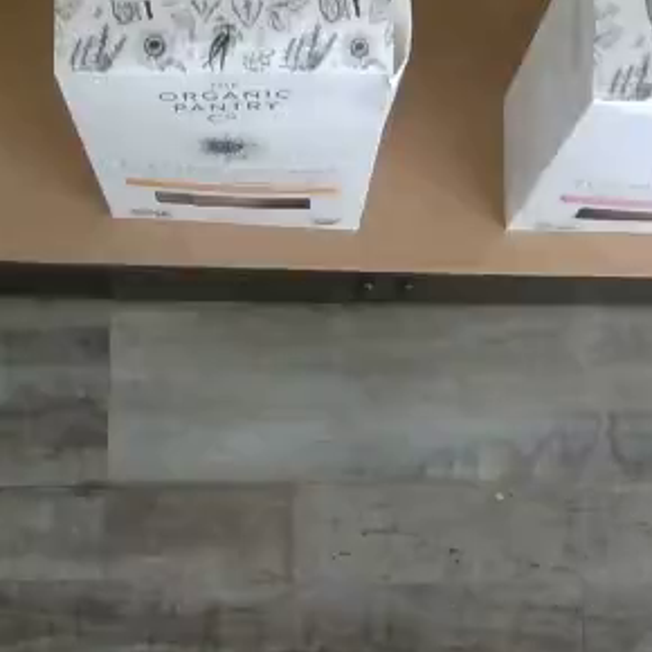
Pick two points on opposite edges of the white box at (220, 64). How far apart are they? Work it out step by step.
Actual size ≈ 12.1 cm
Edge pixels: (54, 60), (401, 70)
Apparent size = √((401 - 54)² + (70 - 60)²) = 347 px
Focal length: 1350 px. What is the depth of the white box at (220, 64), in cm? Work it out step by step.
Depth = focal length × actual size / apparent size = 1350 × 12.1 / 347 = 47.1 cm
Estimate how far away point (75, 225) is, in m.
0.651
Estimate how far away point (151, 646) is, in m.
0.697
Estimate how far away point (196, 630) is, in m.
0.698
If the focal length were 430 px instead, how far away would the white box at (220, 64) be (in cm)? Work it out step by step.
Depth = focal length × actual size / apparent size = 430 × 12.1 / 347 = 15.0 cm
